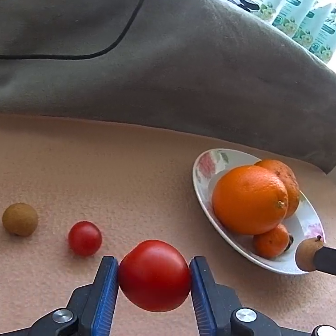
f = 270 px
Prompt: Tell me how wide the small tomato located at (84,238) is. Give it in centimetres.
Response: 2.6

Prompt: Estimate the distance between the camera and the small tomato located at (84,238). Give it in centimetres.
Response: 18.9

